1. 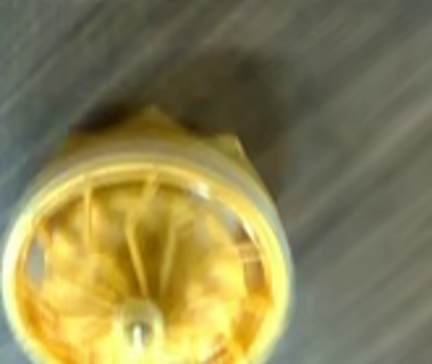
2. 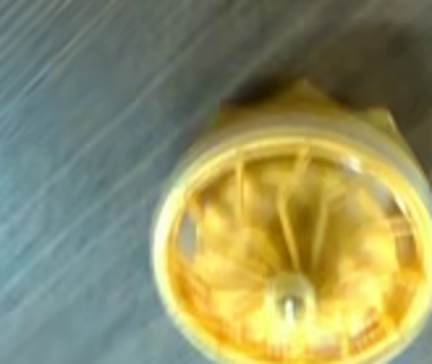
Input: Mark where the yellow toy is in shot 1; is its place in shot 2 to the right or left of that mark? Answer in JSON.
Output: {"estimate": "right"}
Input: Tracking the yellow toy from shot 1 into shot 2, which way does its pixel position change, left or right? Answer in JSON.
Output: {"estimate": "right"}
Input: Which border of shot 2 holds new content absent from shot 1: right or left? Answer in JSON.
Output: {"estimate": "left"}
